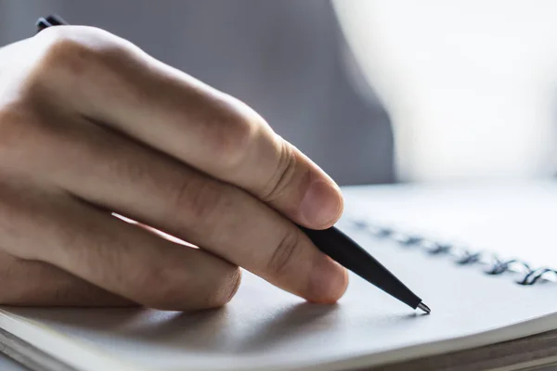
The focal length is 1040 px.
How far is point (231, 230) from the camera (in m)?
0.273
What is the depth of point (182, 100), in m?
0.262
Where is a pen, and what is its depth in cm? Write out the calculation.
Pixel: (334, 241)
Opposite edges: (39, 19), (429, 311)
Size in the image = sqrt((429 - 39)**2 + (311 - 19)**2) = 487 px
Real size ~ 13.2 cm
Distance = focal length * real size / size in the image = 1040 * 13.2 / 487 = 28.2 cm
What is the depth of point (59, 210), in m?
0.268
